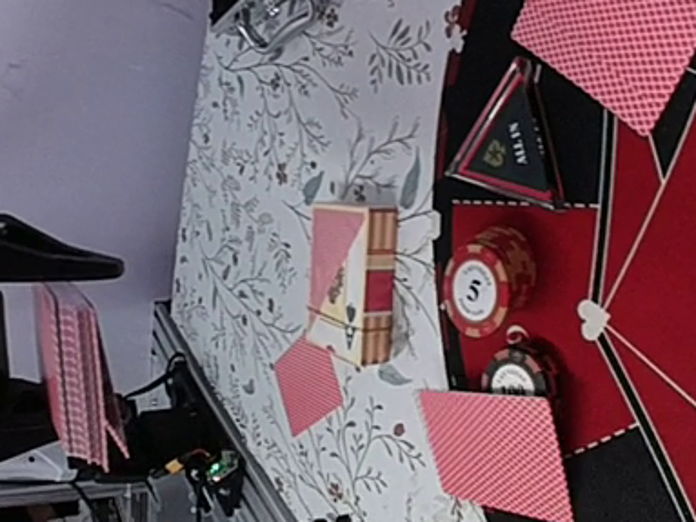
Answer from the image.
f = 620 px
Query: Pixel (360, 361) and pixel (328, 475): distance in millimetres? Format: JSON
Result: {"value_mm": 121}
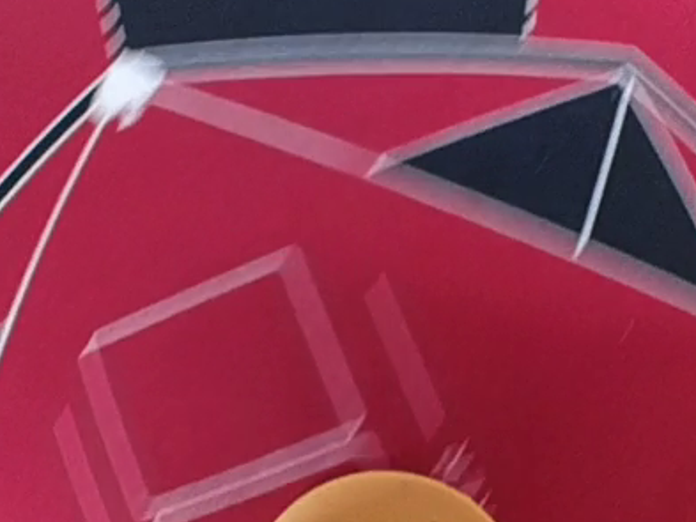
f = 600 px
Query: Pixel (11, 39) and pixel (689, 275): distance in millimetres? Format: JSON
Result: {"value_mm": 168}
